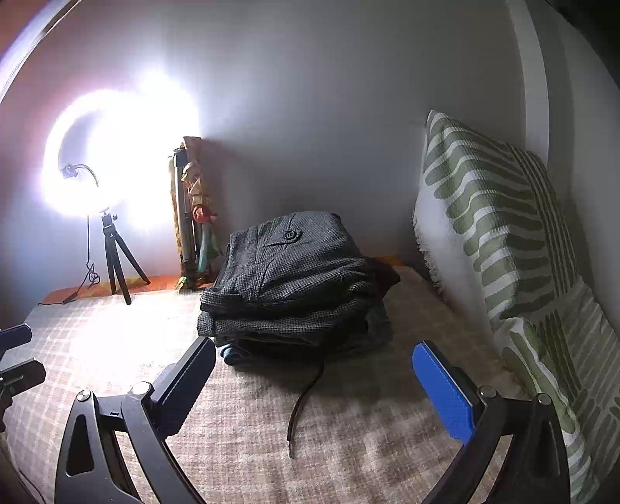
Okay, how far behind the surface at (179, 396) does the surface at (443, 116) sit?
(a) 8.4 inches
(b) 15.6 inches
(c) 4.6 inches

(b)

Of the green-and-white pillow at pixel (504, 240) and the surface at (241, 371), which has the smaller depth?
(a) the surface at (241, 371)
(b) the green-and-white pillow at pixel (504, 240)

(a)

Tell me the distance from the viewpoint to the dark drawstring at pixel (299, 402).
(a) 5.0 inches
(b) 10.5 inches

(b)

